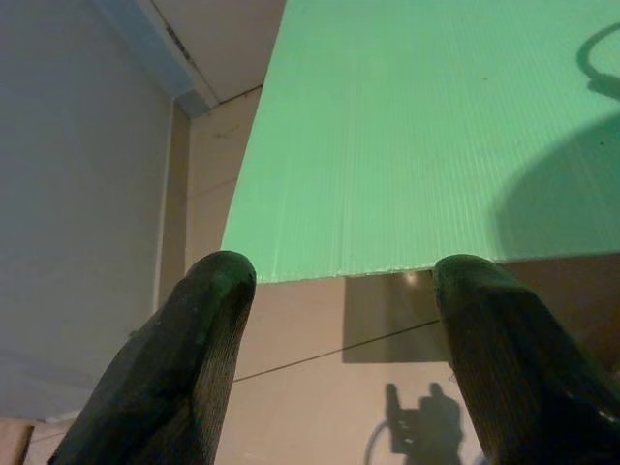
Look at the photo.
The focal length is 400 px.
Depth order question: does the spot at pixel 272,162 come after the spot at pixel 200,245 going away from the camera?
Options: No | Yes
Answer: No
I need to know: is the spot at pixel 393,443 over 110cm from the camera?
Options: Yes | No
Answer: No
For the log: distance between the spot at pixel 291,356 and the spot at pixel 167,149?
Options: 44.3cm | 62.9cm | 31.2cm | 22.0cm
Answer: 62.9cm
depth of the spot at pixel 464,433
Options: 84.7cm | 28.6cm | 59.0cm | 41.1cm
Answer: 59.0cm
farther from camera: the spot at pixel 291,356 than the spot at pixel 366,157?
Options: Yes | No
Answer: Yes
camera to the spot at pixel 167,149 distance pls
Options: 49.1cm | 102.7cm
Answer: 102.7cm
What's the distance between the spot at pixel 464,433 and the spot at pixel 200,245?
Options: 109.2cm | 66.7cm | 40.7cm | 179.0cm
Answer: 66.7cm
